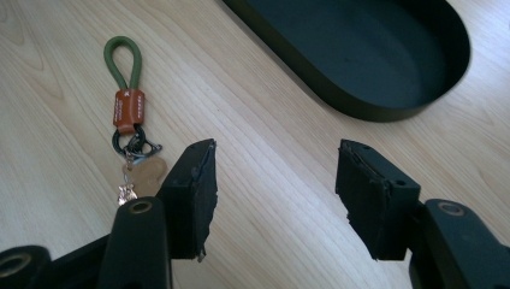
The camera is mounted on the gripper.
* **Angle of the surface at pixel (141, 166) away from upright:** 85 deg
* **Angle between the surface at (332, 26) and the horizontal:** 1 deg
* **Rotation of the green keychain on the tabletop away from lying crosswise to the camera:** 75 deg
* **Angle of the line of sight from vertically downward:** 19 deg
